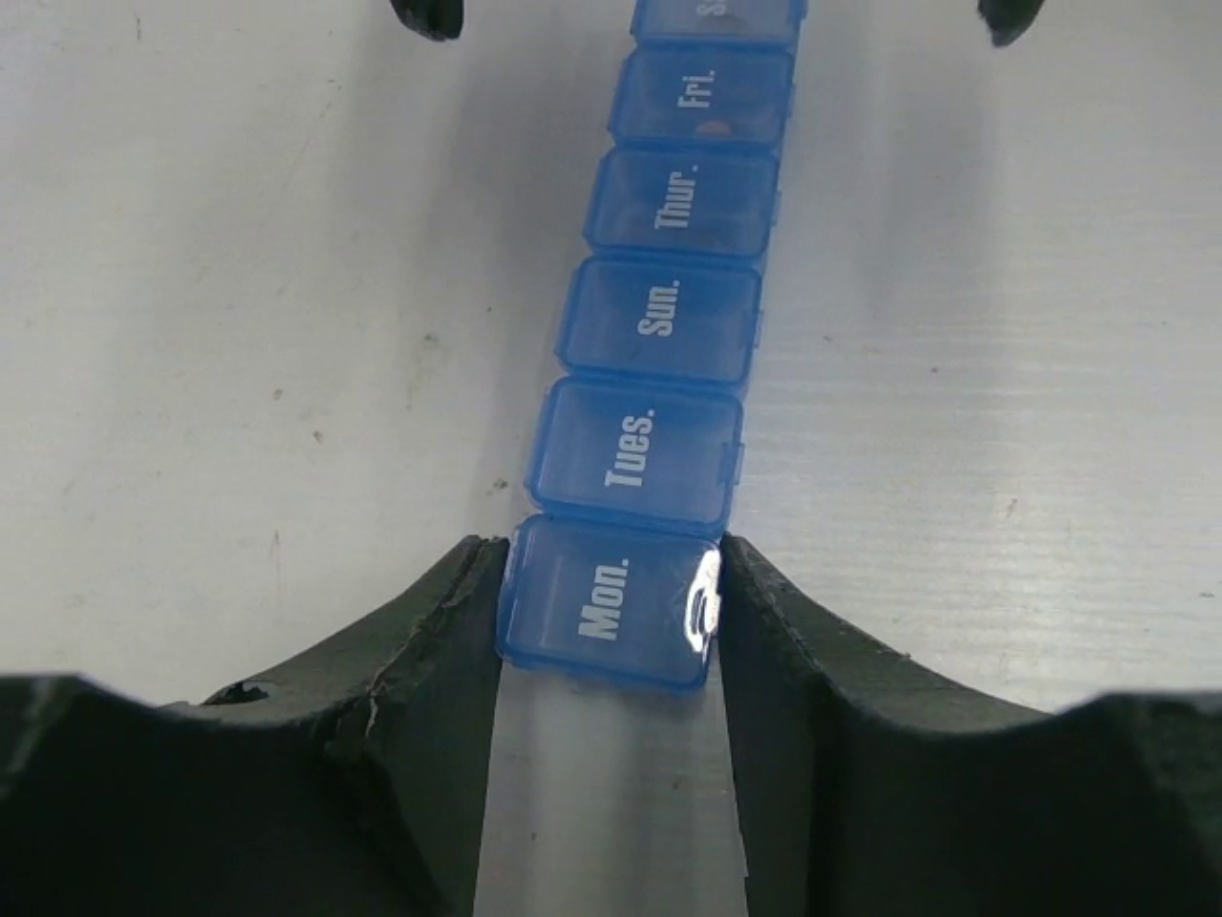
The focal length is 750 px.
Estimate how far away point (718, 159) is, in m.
0.161
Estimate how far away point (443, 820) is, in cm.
9.5
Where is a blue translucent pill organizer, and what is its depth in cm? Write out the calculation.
Position in the image: (600, 600)
Edges: (598, 675), (622, 530)
Apparent span = sqrt((622 - 598)**2 + (675 - 530)**2) = 147 px
Physical span ~ 2.6 cm
Distance = focal length * physical span / apparent span = 750 * 2.6 / 147 = 13.3 cm
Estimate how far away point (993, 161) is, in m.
0.177
